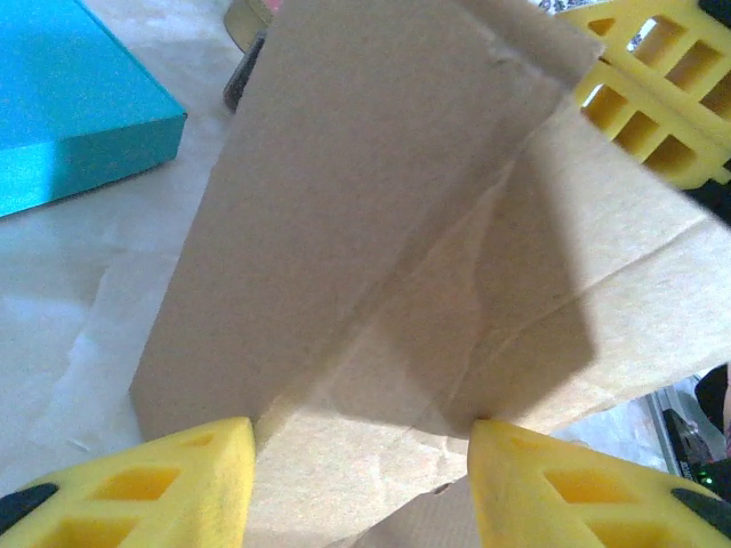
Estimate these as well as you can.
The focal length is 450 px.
How far is pixel (645, 321) from me, looking through this camera?
A: 74 millimetres B: 21 millimetres C: 40 millimetres
=> A: 74 millimetres
How far from the camera would you say pixel (481, 234) is?
A: 61 millimetres B: 31 millimetres
=> A: 61 millimetres
Depth of pixel (711, 195) from the viewer?
A: 118 millimetres B: 192 millimetres
=> A: 118 millimetres
Measure how much further back pixel (130, 90) is relative to pixel (213, 287).
A: 90 millimetres B: 22 millimetres C: 45 millimetres D: 11 millimetres
=> A: 90 millimetres
Guess how far pixel (683, 228) is from the lens.
A: 91 millimetres B: 61 millimetres
=> B: 61 millimetres
Estimate the distance from the camera to pixel (691, 219).
A: 115 millimetres B: 31 millimetres C: 60 millimetres D: 221 millimetres
=> C: 60 millimetres
Give me the direct distance from pixel (691, 219) to pixel (481, 234).
A: 187 millimetres B: 100 millimetres C: 53 millimetres D: 28 millimetres
=> D: 28 millimetres
